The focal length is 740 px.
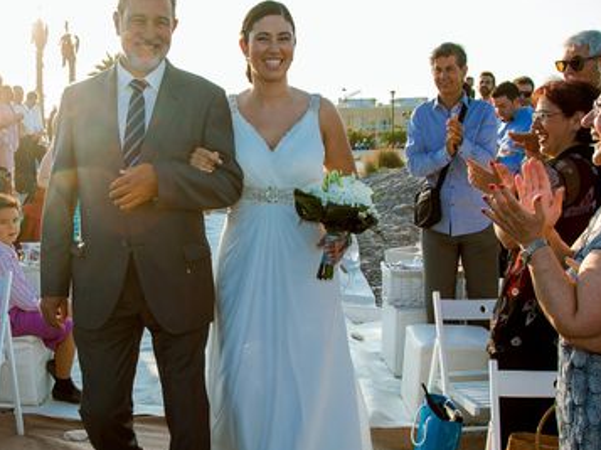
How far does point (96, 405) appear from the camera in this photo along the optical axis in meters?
3.43

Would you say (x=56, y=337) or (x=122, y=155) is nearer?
(x=122, y=155)

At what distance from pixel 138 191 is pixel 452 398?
2294 mm

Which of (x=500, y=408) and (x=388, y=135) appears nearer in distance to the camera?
(x=500, y=408)

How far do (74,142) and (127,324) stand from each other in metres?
0.91

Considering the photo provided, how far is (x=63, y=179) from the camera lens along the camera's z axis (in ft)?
11.4

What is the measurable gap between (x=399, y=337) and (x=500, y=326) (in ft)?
9.68

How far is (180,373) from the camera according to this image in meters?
3.32

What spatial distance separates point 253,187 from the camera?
3.76 m

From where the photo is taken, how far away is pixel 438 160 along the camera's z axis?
19.1 ft

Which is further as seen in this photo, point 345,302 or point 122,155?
point 345,302

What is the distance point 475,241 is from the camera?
5.77 m

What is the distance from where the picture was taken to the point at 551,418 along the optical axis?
368cm

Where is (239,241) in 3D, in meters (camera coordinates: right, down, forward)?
(-0.31, 0.09, 3.78)

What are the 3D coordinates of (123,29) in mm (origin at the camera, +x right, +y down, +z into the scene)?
(-819, -901, 3425)

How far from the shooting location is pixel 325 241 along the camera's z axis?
366 cm

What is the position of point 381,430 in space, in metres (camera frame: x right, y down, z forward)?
(0.59, 1.51, 5.45)

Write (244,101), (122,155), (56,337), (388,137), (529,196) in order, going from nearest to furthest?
(529,196), (122,155), (244,101), (56,337), (388,137)

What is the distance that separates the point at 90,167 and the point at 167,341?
2.91ft

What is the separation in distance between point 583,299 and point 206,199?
5.32ft

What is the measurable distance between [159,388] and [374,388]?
6.05 feet

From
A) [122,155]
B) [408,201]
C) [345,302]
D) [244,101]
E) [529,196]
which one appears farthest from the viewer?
[408,201]

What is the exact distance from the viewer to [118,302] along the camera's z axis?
3345 millimetres
